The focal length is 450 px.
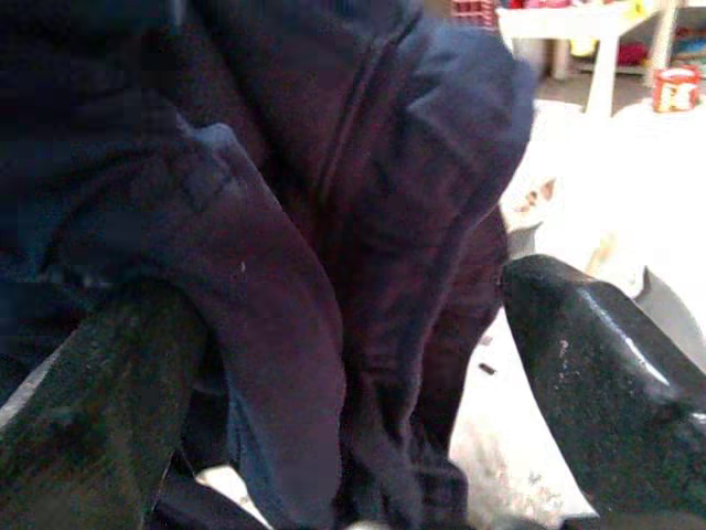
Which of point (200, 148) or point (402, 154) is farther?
point (402, 154)

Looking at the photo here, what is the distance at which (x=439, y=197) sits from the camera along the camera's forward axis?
109mm

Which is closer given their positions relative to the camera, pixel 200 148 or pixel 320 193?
pixel 200 148

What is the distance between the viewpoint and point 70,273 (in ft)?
0.26

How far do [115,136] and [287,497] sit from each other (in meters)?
0.10

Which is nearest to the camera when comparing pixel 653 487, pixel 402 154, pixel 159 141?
pixel 653 487

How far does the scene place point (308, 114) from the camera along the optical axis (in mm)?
101

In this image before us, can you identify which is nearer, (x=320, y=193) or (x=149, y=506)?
(x=149, y=506)

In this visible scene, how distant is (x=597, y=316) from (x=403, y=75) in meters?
0.07

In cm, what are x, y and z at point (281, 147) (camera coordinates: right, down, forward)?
(-1.7, -2.7, 10.6)

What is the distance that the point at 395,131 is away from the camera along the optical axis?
0.343 feet

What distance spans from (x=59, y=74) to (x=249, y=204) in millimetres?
36

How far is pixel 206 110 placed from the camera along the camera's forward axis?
0.09 m

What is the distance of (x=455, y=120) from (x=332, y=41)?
1.28 inches

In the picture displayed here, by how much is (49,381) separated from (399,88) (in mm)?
86

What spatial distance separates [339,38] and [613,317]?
0.08 metres

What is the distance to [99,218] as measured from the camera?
0.250 feet

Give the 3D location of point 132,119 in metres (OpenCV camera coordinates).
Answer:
(-0.039, -0.025, 0.078)

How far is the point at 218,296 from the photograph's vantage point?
0.08 metres

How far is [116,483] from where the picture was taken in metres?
0.06

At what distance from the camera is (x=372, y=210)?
0.11 meters

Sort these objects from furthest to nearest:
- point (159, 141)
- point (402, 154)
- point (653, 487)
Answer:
point (402, 154)
point (159, 141)
point (653, 487)

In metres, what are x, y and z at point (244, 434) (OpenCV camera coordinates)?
(-0.025, 0.040, 0.103)
